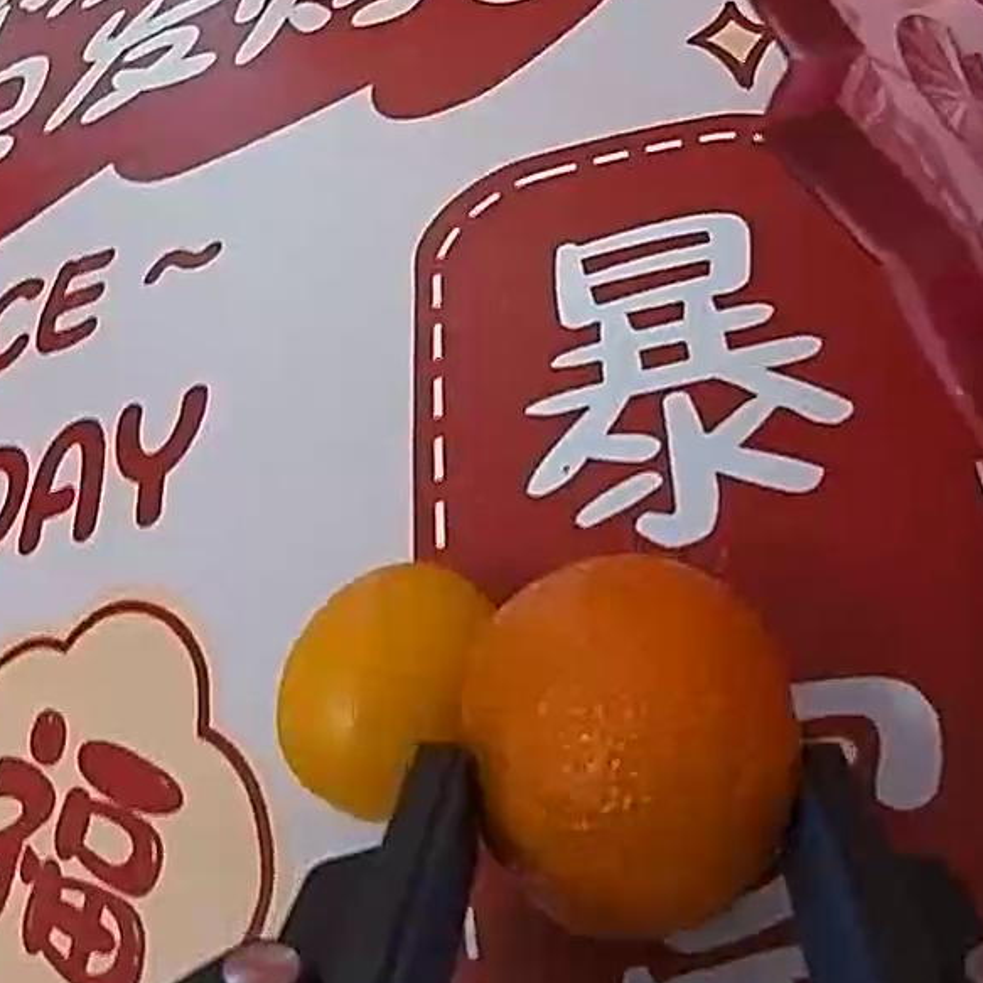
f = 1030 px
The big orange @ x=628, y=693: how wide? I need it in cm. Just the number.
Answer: 3.5
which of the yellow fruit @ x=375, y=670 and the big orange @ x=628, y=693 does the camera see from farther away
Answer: yellow fruit
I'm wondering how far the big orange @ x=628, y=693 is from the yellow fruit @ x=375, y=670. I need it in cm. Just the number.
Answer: 3.9
